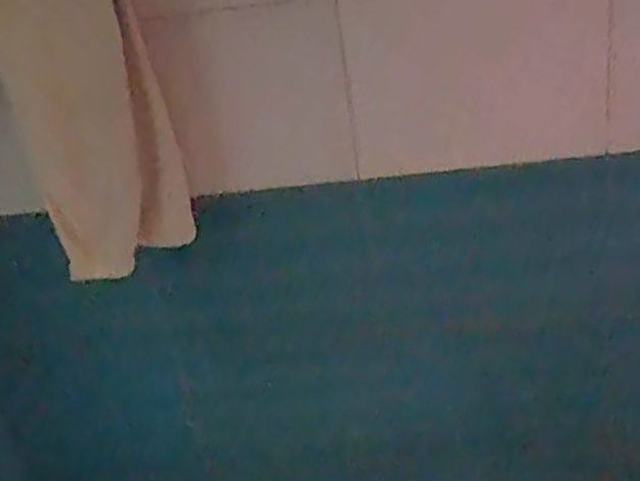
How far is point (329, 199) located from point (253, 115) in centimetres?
18.9

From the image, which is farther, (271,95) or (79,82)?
(271,95)

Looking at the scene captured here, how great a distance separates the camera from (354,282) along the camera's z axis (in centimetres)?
107.3

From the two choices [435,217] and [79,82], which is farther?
[435,217]

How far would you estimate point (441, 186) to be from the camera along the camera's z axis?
3.249 feet

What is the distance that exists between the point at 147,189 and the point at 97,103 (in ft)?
0.417

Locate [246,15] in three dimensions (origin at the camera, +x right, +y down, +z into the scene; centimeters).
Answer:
(-10.0, -30.4, 99.7)

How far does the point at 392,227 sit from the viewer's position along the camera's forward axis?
1.026 m

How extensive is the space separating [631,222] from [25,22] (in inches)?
30.06

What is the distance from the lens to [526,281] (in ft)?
3.511

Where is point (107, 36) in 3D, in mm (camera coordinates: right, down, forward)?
(-251, -241, 870)

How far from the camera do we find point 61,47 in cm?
88.0

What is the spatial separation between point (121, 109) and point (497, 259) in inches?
21.42

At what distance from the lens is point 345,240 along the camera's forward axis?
3.404ft

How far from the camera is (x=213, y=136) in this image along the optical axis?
1.153 meters

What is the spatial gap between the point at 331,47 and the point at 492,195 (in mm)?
286

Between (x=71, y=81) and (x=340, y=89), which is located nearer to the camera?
(x=71, y=81)

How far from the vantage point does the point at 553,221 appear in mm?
947

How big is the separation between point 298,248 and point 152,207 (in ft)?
0.702

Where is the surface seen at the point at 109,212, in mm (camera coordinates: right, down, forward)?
(-277, -36, 972)

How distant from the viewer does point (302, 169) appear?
3.699 ft
